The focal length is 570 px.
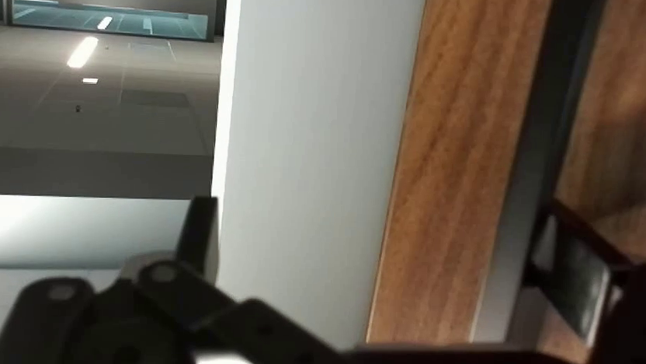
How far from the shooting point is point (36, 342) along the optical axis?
0.298 feet

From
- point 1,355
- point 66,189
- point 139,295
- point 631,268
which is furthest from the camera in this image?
point 66,189

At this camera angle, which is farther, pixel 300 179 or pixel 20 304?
pixel 300 179

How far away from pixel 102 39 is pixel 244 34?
20.609ft

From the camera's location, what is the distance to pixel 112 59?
5708 mm

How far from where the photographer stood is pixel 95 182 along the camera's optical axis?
2072mm

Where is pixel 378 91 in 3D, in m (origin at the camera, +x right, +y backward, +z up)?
(0.094, -0.992, 0.157)

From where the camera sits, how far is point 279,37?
914 mm

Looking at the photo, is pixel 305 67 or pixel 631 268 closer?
pixel 631 268

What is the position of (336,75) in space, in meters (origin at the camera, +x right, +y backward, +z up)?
(0.022, -0.962, 0.180)

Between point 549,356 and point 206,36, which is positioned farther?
point 206,36

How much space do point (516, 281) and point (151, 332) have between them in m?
0.099

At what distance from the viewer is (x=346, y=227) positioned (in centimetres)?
107.3

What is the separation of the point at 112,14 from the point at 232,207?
6.239 meters

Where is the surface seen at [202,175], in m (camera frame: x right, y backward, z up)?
(-0.502, -2.324, 0.027)

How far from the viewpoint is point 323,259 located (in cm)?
108.5

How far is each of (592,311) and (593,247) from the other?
0.014 metres

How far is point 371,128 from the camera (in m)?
1.014

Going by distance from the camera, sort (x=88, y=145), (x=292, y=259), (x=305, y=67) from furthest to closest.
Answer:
(x=88, y=145) → (x=292, y=259) → (x=305, y=67)

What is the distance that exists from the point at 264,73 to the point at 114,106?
3546mm

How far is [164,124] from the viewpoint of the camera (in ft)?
12.693

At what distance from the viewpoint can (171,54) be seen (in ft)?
20.437

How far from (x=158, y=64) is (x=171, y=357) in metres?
6.028
